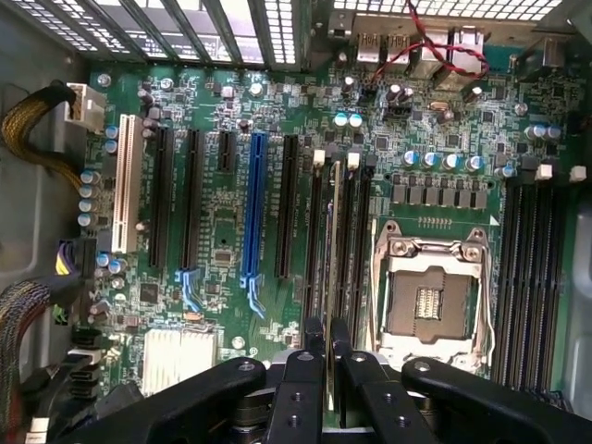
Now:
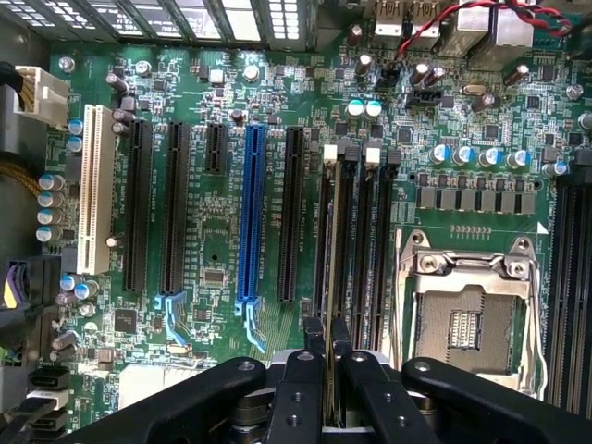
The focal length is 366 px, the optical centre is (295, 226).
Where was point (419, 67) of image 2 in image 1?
[393, 87]
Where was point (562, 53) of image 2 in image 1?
[512, 77]
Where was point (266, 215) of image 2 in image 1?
[267, 207]
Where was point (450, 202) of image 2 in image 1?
[417, 198]
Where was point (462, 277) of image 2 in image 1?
[426, 259]
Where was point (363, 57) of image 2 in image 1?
[347, 79]
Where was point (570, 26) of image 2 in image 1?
[514, 57]
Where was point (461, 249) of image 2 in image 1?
[426, 237]
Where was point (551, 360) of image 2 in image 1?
[499, 329]
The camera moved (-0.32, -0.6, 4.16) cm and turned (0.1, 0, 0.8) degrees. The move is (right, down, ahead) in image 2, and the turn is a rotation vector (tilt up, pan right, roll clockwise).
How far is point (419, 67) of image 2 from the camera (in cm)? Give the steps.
In image 1: (393, 87)
Lens distortion: small
Without the rotation = (393, 87) rotated by (-0.1, 0, -0.8) degrees = (391, 86)
Shift in x = 391 − 419 = -28 px
Pixels from centre = 391 − 295 = 96 px
Depth = (focal length × move right − pixels from centre × move ahead) / shift = (366 × (-0.32) − 96 × 4.16) / (-28) = (-117.12 − 399.36) / (-28) = -516.48 / (-28) = 18.4 cm
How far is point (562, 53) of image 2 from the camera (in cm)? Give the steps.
In image 1: (512, 77)
Lens distortion: small
Without the rotation = (512, 77) rotated by (-0.1, 0, -0.8) degrees = (510, 75)
Shift in x = 510 − 562 = -52 px
Pixels from centre = 510 − 295 = 215 px
Depth = (focal length × move right − pixels from centre × move ahead) / shift = (366 × (-0.32) − 215 × 4.16) / (-52) = (-117.12 − 894.4) / (-52) = -1011.52 / (-52) = 19.5 cm
